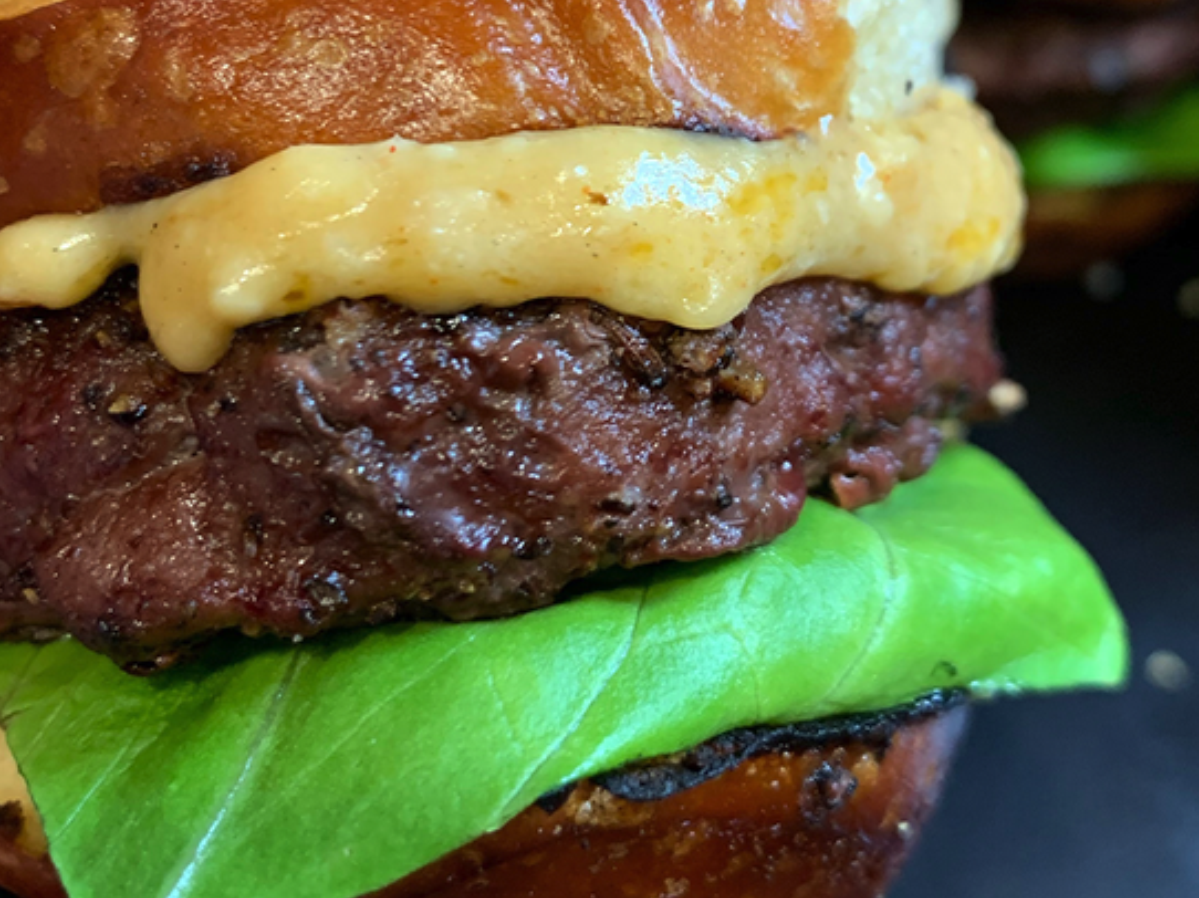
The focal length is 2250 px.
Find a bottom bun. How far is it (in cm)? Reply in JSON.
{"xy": [1098, 224], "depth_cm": 20.4}
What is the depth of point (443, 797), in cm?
11.4
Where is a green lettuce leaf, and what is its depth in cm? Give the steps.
Pixel: (505, 706)
Edge pixels: (54, 830), (1089, 565)
Apparent span = sqrt((1089 - 54)**2 + (830 - 565)**2) = 1068 px
Physical span ~ 5.6 cm
Distance from the camera = focal length * physical span / apparent span = 2250 * 5.6 / 1068 = 11.8 cm
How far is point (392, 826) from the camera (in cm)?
11.3
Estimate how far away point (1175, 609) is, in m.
0.179
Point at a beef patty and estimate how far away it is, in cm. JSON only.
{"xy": [1085, 56], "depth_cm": 19.5}
